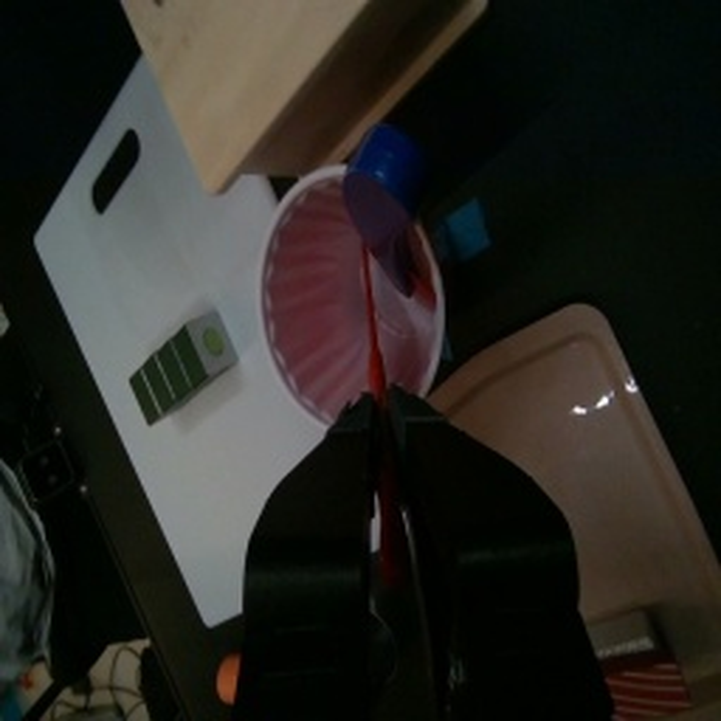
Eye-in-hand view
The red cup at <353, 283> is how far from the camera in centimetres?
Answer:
around 30.2 cm
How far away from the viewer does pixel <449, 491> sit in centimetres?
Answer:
around 8.4 cm
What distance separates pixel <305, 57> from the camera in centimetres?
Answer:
around 20.1 cm
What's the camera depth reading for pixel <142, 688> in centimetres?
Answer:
around 59.4 cm
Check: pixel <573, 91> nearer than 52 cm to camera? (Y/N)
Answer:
Y
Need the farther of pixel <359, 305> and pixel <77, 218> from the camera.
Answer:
pixel <77, 218>
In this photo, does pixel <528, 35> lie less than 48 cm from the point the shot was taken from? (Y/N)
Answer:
Y
